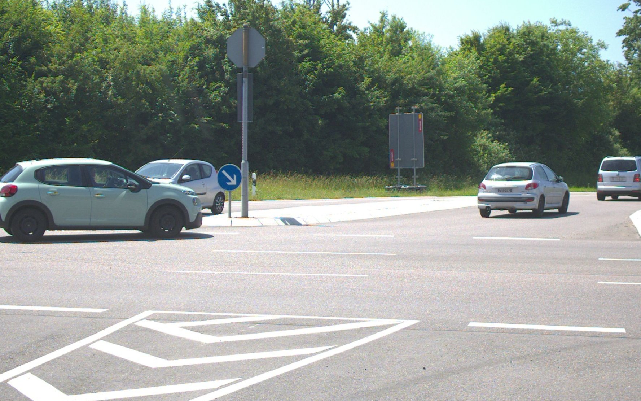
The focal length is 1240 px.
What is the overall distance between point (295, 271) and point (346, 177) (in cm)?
4116

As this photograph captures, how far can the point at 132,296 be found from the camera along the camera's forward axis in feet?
47.0

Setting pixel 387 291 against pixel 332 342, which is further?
pixel 387 291

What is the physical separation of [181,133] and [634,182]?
22.3 m

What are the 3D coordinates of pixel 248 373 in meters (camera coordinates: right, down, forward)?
(-0.54, 1.29, 9.31)

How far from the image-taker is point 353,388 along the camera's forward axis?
28.4ft

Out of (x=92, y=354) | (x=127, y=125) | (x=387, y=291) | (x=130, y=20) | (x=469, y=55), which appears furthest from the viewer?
(x=469, y=55)

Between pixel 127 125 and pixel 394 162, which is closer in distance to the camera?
pixel 127 125

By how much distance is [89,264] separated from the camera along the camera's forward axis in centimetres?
1795

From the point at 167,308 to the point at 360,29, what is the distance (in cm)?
6132

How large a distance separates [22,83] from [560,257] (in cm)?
4083

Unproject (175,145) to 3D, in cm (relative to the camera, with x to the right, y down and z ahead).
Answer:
(-698, -265, 5960)

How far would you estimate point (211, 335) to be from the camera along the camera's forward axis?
11.3 m

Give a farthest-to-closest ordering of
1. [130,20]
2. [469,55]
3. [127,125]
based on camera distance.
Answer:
[469,55], [130,20], [127,125]

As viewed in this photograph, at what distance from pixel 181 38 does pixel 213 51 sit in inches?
101

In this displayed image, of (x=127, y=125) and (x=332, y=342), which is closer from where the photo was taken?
(x=332, y=342)

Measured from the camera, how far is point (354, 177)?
58349 millimetres

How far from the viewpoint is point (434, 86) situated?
7149cm

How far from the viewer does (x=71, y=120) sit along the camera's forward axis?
57.3m

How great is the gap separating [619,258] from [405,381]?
11.3 meters

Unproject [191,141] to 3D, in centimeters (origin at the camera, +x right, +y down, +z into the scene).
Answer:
(-620, -281, 5903)

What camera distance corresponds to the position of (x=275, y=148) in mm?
63590

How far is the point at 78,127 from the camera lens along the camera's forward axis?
5634cm
